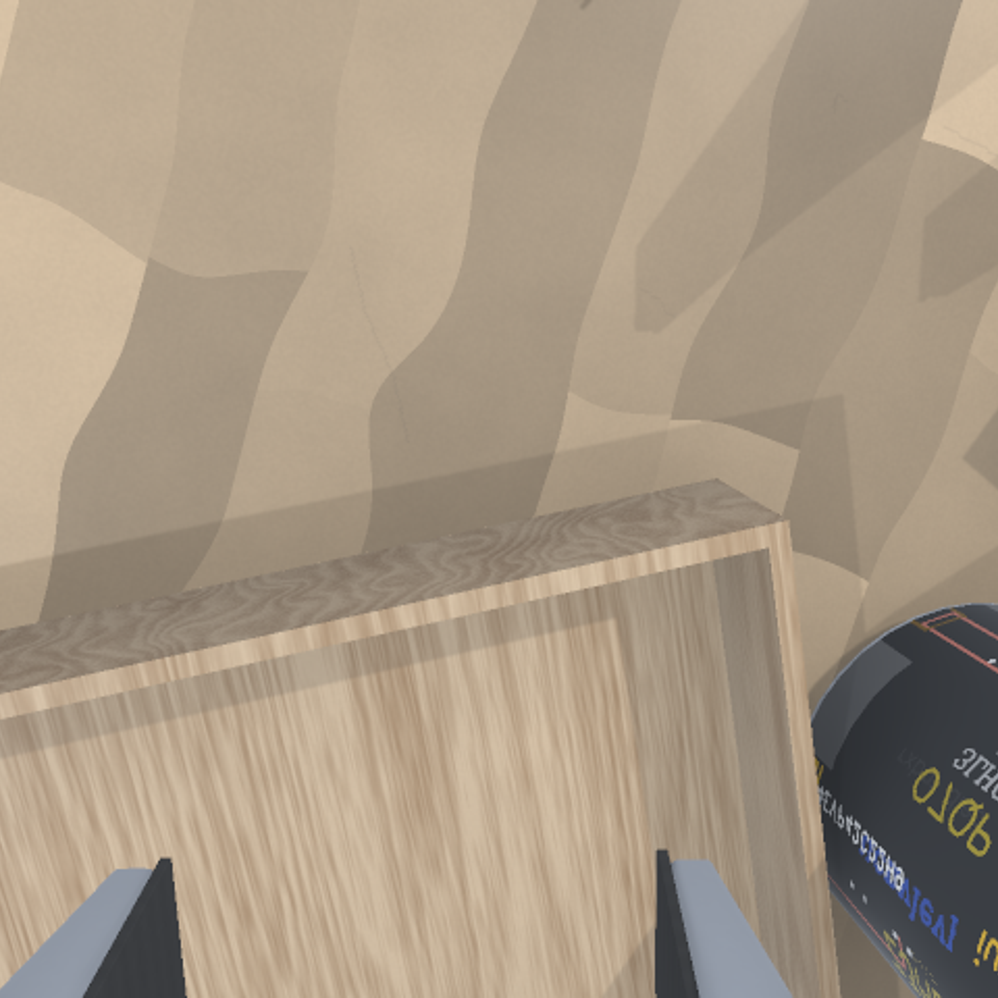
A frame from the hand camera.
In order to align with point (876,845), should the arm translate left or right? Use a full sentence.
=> The side of the gripper that point (876,845) is on is the right.
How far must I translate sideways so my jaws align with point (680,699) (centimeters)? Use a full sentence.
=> In the left-right direction, point (680,699) is displaced from the claw by 3.6cm to the right.
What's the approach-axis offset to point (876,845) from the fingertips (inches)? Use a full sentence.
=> The forward distance from the fingertips along the approach axis to point (876,845) is 3.1in.
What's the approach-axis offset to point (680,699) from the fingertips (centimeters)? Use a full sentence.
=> In the pointing direction, the distance still to close between the jaws and point (680,699) is 10.6cm.
